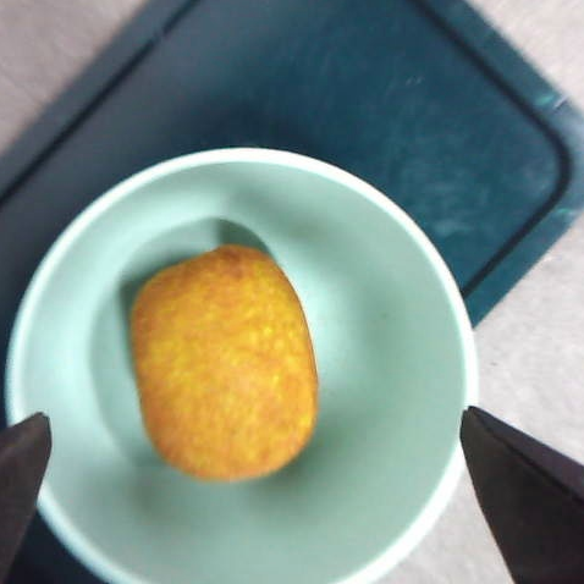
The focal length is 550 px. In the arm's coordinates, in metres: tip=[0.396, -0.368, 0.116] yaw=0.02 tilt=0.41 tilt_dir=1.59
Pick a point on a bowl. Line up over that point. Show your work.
Bowl: pixel (348, 510)
Where the gripper would land: (262, 399)
Offset right in the picture ≈ 0.025 m
Offset up in the picture ≈ -0.035 m
Picture right, in the arm's axes = (cos(yaw), sin(yaw)) = (cos(0.02), sin(0.02)) = (1.000, 0.020)
Picture up, in the arm's axes = (-sin(yaw), cos(yaw)) = (-0.020, 1.000)
Move = offset right × picture right + offset up × picture up = 0.025 × (1.000, 0.020) + (-0.035) × (-0.020, 1.000) = (0.026, -0.035) m
New position = tip + move = (0.396, -0.368) + (0.026, -0.035) = (0.422, -0.403) m
Distance to move = √(0.026² + (-0.035)²) = 0.044 m
Lined up before the move (within 0.02 m)? 0.044 ≥ 0.02, so no
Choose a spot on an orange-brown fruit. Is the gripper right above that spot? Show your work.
Orange-brown fruit: pixel (222, 354)
Where the gripper would land: (262, 399)
Offset right in the picture ≈ -0.012 m
Offset up in the picture ≈ 0.013 m
Picture right, in the arm's axes = (cos(yaw), sin(yaw)) = (cos(0.02), sin(0.02)) = (1.000, 0.020)
Picture up, in the arm's axes = (-sin(yaw), cos(yaw)) = (-0.020, 1.000)
Move = offset right × picture right + offset up × picture up = -0.012 × (1.000, 0.020) + 0.013 × (-0.020, 1.000) = (-0.012, 0.013) m
New position = tip + move = (0.396, -0.368) + (-0.012, 0.013) = (0.384, -0.355) m
Distance to move = √((-0.012)² + 0.013²) = 0.018 m
Lined up (within 0.02 m)? 0.018 < 0.02, so yes
